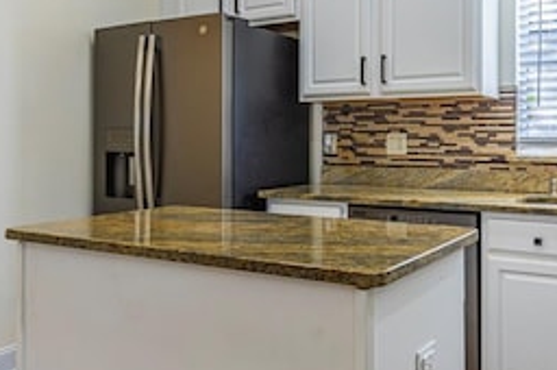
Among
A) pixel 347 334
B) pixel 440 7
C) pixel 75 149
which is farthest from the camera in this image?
pixel 75 149

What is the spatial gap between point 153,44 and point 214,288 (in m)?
2.06

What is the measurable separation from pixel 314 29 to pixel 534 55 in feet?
3.57

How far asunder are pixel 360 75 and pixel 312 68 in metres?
0.28

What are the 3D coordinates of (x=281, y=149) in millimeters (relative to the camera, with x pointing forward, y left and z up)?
(3425, -18, 198)

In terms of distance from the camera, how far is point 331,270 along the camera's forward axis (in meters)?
1.25

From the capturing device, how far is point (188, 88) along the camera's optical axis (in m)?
3.10

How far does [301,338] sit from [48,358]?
0.78 m

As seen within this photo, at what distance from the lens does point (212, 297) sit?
4.71 feet

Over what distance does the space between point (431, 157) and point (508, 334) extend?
3.44ft

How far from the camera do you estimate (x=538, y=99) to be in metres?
3.08

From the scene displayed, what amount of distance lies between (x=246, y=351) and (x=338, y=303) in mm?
255

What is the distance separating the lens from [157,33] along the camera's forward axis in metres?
3.22

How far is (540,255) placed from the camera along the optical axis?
2.52 meters

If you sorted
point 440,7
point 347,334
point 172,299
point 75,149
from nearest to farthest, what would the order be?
point 347,334 < point 172,299 < point 440,7 < point 75,149

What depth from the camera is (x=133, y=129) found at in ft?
10.9

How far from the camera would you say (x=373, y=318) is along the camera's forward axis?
1251 mm

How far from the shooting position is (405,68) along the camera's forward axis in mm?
3078

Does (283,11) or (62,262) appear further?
(283,11)

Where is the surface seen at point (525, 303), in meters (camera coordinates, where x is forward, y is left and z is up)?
(2.56, -0.96, -0.45)

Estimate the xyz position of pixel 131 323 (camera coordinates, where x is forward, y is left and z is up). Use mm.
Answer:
(1571, 347, -321)

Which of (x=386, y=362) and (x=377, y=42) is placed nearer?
(x=386, y=362)

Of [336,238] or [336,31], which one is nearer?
[336,238]
